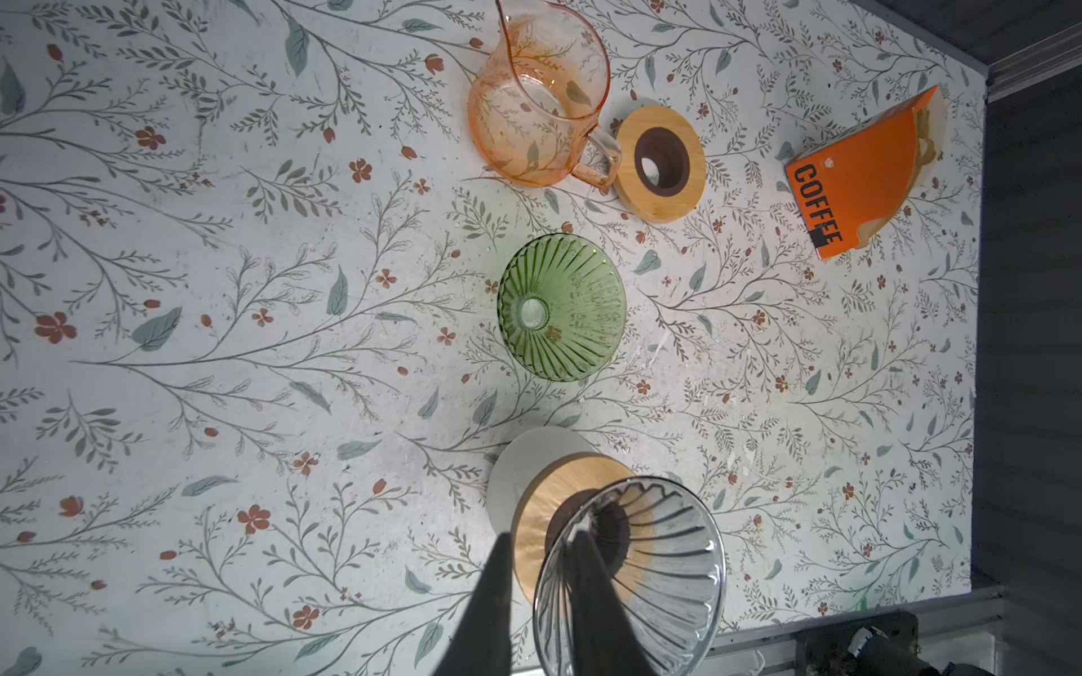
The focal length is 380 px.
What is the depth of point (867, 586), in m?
0.468
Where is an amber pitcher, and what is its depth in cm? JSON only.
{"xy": [554, 36], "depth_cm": 28.4}
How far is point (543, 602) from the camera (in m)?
0.178
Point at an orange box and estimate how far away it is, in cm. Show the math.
Location: (854, 177)
Edges: (855, 127), (898, 209)
Size in pixels = √((898 - 855)² + (209 - 127)²) = 93 px
Physical size ≈ 8.5 cm
Distance from the camera = focal length · physical size / size in pixels = 380 · 8.5 / 93 = 34.7 cm
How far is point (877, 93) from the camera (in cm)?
48.8
